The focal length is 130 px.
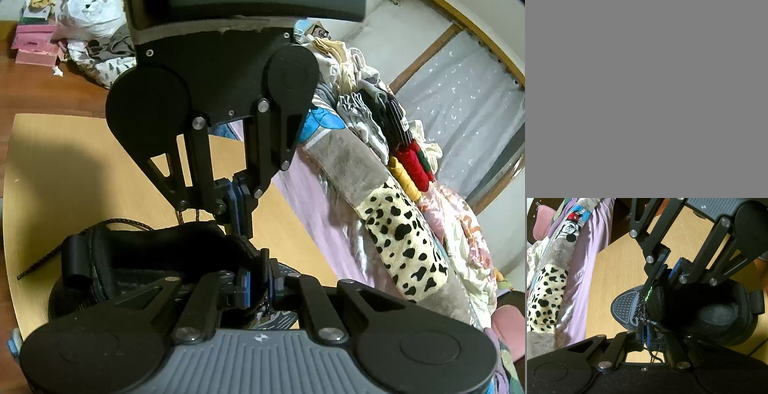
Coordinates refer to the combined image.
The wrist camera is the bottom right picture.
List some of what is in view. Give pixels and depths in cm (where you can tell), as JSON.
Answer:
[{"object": "tongue", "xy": [654, 303], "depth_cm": 12.9}, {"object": "wooden worktop", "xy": [615, 273], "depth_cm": 40.8}, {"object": "speckled black lace", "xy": [639, 312]}, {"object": "bed", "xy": [587, 255], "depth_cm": 62.2}]

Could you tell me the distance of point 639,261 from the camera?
36.1 cm

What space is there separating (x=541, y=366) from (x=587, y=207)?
0.996 metres

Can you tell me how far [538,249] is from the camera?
104.5cm

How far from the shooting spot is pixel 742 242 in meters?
0.076

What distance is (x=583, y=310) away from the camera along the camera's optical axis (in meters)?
0.483

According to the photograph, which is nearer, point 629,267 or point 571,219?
point 629,267

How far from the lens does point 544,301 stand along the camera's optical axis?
0.388 metres

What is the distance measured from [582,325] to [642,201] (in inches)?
18.92

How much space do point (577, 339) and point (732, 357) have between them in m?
0.496

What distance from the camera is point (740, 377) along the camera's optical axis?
1.57 inches

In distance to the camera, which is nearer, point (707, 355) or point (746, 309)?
point (707, 355)

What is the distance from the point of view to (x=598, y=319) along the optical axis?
1.281 feet

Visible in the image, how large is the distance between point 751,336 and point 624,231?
1.086 metres

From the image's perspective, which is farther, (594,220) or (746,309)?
(594,220)

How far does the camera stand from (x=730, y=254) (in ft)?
0.278

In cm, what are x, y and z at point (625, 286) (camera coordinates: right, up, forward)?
(-6.1, 2.6, 36.2)

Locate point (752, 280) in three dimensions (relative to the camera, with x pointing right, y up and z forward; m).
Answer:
(0.190, 0.028, 0.183)
